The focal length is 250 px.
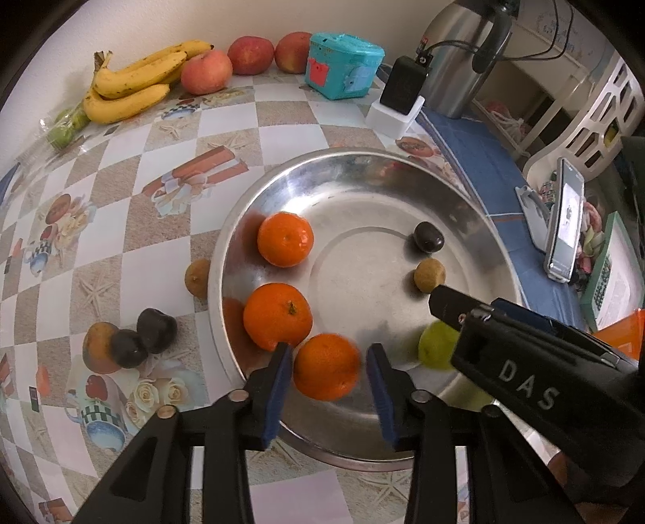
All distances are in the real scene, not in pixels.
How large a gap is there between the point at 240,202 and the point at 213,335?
86 millimetres

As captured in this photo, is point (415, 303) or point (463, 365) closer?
point (463, 365)

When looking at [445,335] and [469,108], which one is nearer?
[445,335]

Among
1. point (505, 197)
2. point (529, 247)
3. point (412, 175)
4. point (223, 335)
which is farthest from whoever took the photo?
point (505, 197)

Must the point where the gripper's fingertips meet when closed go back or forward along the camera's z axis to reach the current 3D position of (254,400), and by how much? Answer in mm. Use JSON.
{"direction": "back", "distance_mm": 56}

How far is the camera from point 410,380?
8.7 cm

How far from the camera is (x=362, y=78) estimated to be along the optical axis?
0.239 m

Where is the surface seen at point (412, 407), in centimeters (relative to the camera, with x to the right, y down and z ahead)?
(2.8, 4.1, 7.1)

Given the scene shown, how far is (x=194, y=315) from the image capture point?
0.151m

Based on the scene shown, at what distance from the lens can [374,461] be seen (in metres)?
0.110

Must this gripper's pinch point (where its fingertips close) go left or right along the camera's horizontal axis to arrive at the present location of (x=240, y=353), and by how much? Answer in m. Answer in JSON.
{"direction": "left", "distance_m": 0.046}

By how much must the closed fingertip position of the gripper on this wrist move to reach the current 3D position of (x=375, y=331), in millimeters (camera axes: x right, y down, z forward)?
(34, -1, 40)

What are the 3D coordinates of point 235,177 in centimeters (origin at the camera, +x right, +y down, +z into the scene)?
(-8.0, -9.4, 19.2)

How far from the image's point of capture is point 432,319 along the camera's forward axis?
0.181m

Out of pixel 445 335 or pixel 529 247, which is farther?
pixel 529 247

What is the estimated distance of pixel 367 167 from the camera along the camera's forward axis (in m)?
0.192

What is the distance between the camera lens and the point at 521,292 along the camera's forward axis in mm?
212

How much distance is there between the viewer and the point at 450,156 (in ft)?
0.869

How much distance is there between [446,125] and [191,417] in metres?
0.442

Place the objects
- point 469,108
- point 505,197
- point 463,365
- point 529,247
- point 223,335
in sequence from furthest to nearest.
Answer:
point 469,108, point 505,197, point 529,247, point 223,335, point 463,365

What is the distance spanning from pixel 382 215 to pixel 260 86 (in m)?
0.261

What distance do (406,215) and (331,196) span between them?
0.229 ft

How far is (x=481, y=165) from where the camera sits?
10.95 inches

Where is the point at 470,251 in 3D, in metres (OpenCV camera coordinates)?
(0.132, -0.030, 0.200)

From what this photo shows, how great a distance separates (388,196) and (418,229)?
4.3 centimetres

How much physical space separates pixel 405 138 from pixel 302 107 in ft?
0.434

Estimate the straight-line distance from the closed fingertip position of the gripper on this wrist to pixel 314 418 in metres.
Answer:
0.045
